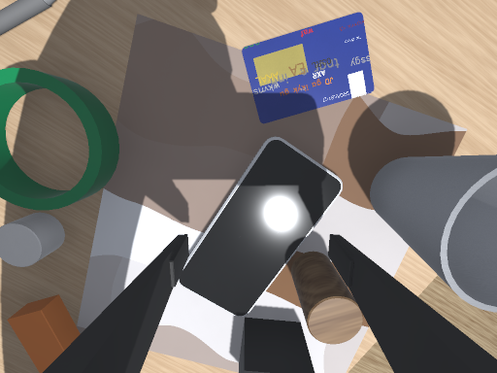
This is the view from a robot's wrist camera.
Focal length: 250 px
**Determine the displacement, expressed in the gripper frame, that brings the fingertips to the roll of tape near [95, 128]. Answer in centimeters.**
10.7cm to the left, 7.8cm up, 1.0cm forward

**Determine the displacement, expressed in the gripper frame, that brings the fingertips to the phone near [259, 226]. Answer in centimeters.**
0.2cm to the right, 0.2cm up, 2.5cm forward

**Determine the displacement, expressed in the gripper frame, that brings the fingertips to the block near [44, 329]. Answer in centimeters.**
17.2cm to the left, 8.1cm down, 1.1cm forward

**Determine the displacement, expressed in the gripper frame, that brings the fingertips to the spot at pixel [53, 115]. Answer in centimeters.**
15.1cm to the left, 8.7cm up, 3.5cm forward

**Determine the displacement, expressed in the gripper frame, that brings the fingertips to the cup near [432, 212]. Answer in centimeters.**
8.2cm to the right, 4.0cm up, 4.4cm back

**Determine the displacement, expressed in the gripper frame, that brings the fingertips to the cylinder near [325, 299]. Answer in centimeters.**
4.0cm to the right, 2.4cm down, 2.6cm back

**Q: fingertip offset to the cube near [274, 347] in gripper frame (centimeters)?**
1.3cm to the right, 9.0cm down, 0.2cm forward

**sideways offset the cylinder near [30, 239] vs gripper
Answer in centimeters.**
16.4cm to the left

